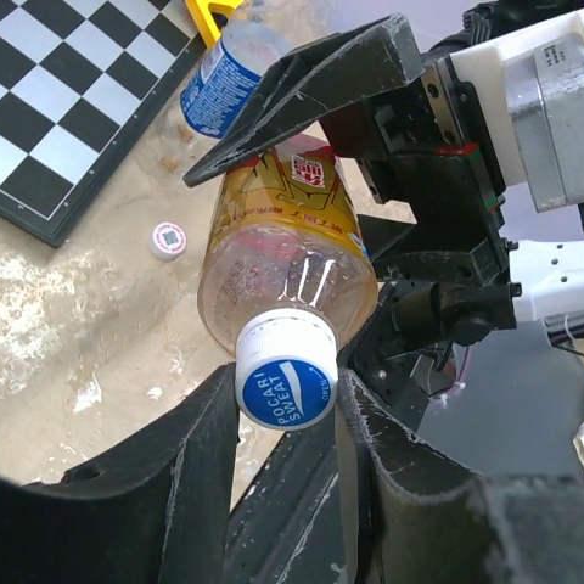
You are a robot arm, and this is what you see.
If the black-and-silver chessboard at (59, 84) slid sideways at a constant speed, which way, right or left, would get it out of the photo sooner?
left
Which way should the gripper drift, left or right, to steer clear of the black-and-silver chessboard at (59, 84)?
right
